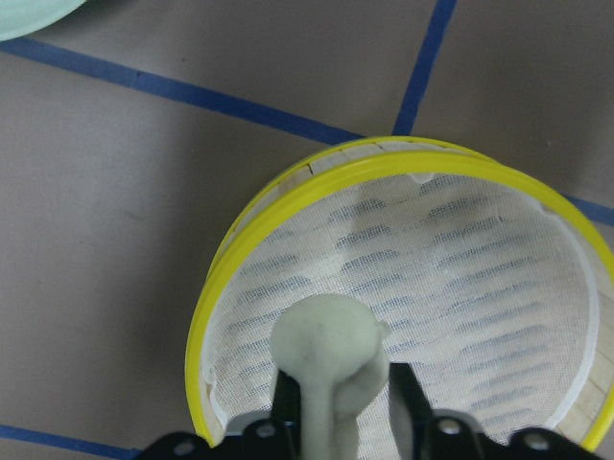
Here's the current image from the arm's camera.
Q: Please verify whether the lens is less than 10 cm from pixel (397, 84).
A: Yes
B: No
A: B
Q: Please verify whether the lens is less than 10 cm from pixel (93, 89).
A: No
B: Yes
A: A
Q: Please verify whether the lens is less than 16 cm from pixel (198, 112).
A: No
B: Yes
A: A
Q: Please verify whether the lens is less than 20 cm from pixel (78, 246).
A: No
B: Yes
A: A
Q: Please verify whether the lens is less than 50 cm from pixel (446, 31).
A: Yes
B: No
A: A
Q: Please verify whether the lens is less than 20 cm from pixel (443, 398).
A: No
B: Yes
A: A
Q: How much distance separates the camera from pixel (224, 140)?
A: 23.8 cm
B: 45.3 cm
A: A
